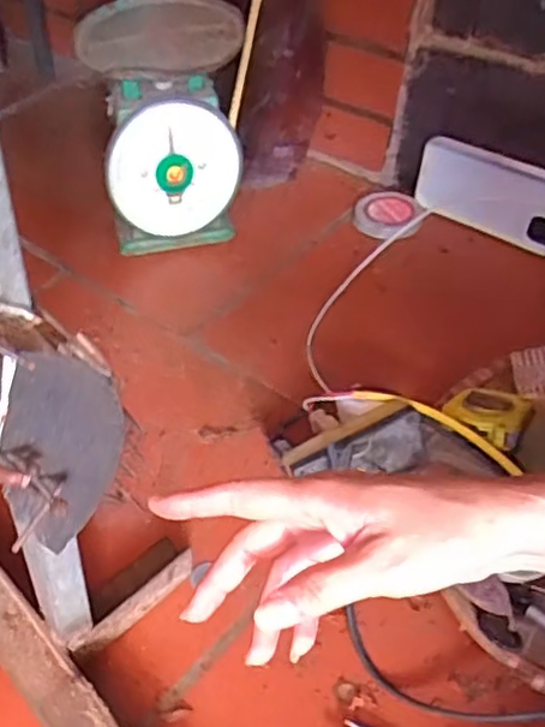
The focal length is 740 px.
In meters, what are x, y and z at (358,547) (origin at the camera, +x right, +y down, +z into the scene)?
(0.035, 0.079, 0.316)

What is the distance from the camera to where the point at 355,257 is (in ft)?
2.737

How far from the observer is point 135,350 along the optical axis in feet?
2.259

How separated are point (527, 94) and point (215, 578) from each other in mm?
599

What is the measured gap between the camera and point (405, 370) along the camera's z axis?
27.97 inches

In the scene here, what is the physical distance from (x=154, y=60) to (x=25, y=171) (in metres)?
0.229

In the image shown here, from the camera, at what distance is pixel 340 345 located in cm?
72.7

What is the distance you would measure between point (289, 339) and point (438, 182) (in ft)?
0.778

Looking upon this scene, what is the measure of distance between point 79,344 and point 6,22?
1021mm

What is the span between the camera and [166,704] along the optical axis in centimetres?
46.6

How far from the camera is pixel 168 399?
0.657 metres

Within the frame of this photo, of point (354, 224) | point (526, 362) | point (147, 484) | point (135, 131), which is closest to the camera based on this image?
point (147, 484)

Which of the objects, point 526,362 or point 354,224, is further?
point 354,224

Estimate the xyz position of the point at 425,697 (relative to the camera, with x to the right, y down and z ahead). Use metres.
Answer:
(0.100, 0.222, 0.485)

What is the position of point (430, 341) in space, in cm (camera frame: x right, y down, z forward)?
(14.2, -1.5, 73.5)

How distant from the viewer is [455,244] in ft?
2.711

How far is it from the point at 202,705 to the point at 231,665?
37mm

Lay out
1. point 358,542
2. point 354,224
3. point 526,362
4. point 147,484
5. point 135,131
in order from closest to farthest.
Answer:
point 358,542
point 147,484
point 526,362
point 135,131
point 354,224

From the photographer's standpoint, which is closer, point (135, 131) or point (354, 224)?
point (135, 131)

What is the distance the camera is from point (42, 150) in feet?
2.920

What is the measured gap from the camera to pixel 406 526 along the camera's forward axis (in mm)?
314

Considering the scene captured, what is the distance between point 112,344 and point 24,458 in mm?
423

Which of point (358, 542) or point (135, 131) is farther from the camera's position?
point (135, 131)
